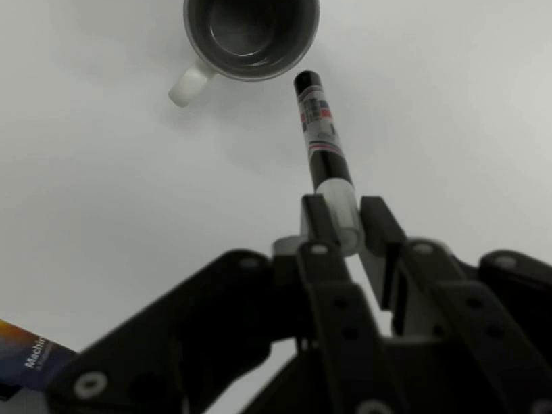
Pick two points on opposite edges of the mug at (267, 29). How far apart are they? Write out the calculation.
Physical size ≈ 8.2 cm
Edges: (183, 17), (314, 37)
Size in the image = √((314 - 183)² + (37 - 17)²) = 133 px
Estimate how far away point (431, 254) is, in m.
0.126
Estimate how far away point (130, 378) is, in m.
0.085
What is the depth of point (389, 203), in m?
0.481
